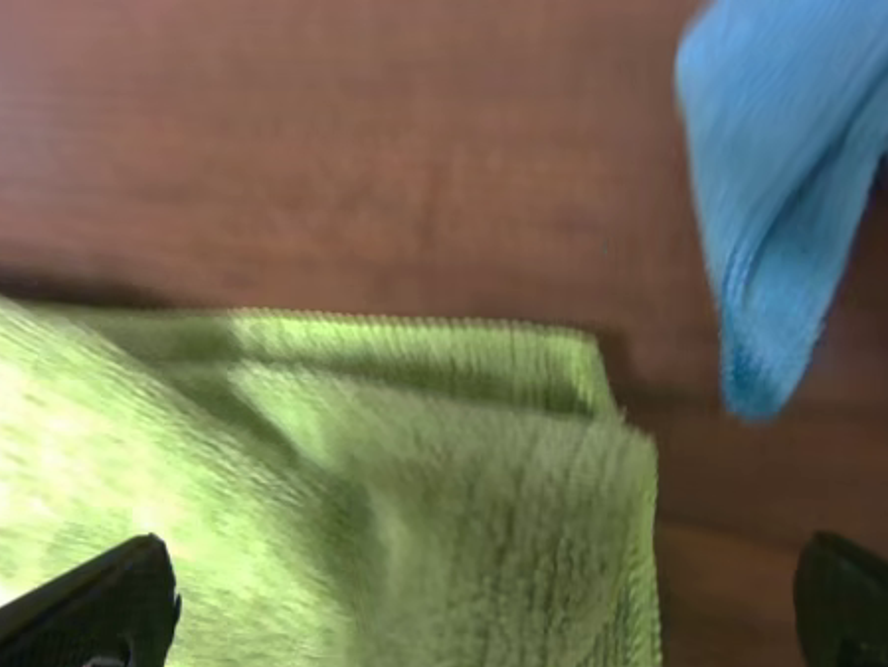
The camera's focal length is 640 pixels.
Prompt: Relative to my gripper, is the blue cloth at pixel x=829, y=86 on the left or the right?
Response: right

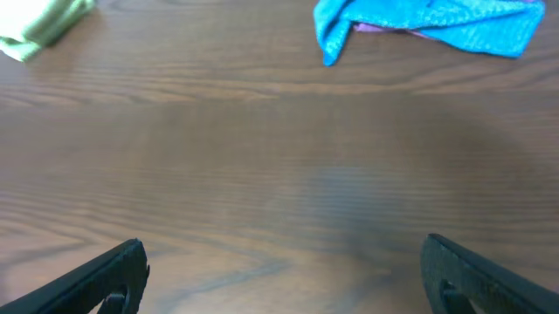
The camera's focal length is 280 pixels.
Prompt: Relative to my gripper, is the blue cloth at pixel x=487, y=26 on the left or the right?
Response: right

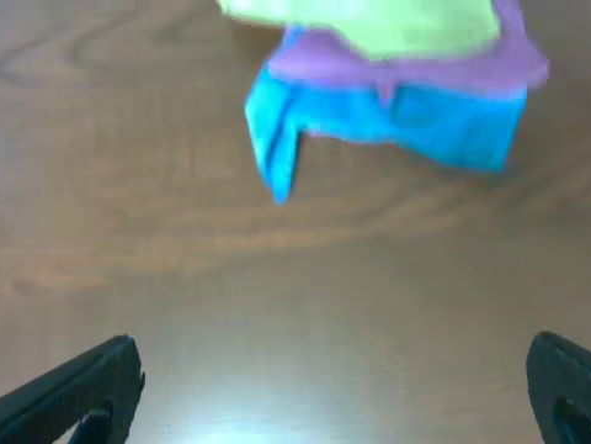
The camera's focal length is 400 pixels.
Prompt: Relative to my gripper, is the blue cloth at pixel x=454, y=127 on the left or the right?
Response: right

